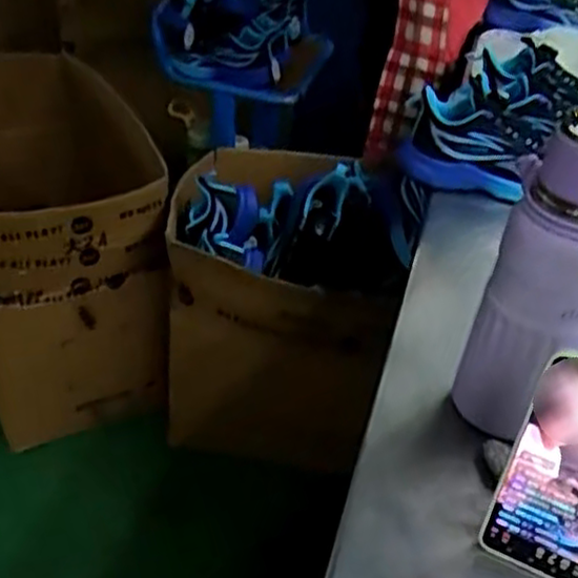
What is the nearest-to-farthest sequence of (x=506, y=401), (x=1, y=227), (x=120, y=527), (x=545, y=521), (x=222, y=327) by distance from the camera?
(x=545, y=521)
(x=506, y=401)
(x=1, y=227)
(x=222, y=327)
(x=120, y=527)

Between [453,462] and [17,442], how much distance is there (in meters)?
1.118

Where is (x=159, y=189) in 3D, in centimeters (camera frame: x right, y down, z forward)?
(-22.1, -16.7, 131.0)

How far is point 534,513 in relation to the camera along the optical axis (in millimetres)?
516

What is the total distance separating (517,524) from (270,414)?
88.0 cm

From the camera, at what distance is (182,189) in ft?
4.504

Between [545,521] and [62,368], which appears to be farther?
[62,368]

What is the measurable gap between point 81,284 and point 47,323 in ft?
0.338

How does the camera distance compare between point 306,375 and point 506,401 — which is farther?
point 306,375

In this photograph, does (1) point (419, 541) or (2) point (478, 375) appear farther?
(2) point (478, 375)

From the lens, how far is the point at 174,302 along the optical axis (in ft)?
4.482

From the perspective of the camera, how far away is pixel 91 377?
1.483 m

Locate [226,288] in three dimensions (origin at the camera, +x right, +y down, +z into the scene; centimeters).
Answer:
(-10.4, 0.1, 125.8)

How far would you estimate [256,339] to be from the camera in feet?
4.274

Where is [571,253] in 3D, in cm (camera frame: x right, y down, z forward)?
(19.6, -2.4, 53.9)

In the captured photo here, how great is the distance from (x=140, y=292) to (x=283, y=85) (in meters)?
0.623

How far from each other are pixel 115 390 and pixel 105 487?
194 millimetres

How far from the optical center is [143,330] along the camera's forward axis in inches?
57.61

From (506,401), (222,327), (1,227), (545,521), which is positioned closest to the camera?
(545,521)

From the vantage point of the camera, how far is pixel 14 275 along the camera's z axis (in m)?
1.268

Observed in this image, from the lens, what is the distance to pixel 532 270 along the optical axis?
0.564 m

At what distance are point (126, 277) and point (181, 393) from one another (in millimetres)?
254

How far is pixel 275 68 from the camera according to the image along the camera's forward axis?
1.716m
